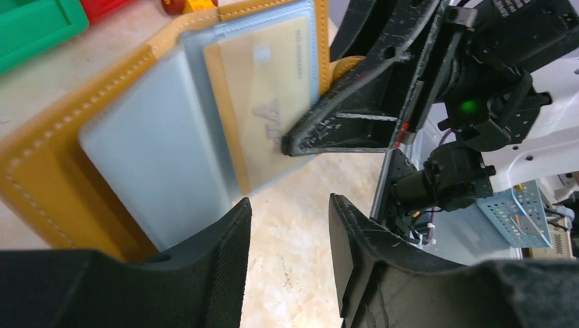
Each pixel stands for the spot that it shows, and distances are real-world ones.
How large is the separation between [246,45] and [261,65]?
0.042ft

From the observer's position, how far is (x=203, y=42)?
112 millimetres

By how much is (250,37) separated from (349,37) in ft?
0.29

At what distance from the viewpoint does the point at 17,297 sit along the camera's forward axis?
0.03m

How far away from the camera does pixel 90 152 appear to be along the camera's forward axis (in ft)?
0.23

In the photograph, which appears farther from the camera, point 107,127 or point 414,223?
point 414,223

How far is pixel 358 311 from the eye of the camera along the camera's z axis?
0.291 feet

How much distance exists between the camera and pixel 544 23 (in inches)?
7.71

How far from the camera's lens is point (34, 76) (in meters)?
0.23

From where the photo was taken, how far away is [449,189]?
0.40 m

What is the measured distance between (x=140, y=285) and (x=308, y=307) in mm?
310

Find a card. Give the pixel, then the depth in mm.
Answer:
(263,96), 144 mm

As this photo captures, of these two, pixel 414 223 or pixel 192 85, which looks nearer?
pixel 192 85

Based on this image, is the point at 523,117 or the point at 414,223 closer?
the point at 523,117

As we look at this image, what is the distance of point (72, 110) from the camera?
0.230ft

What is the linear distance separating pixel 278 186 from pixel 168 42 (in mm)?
258

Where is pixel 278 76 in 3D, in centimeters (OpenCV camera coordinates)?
(-0.8, -4.2, 14.3)

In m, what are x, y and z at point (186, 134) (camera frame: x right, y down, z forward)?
(-0.040, -0.011, 0.110)
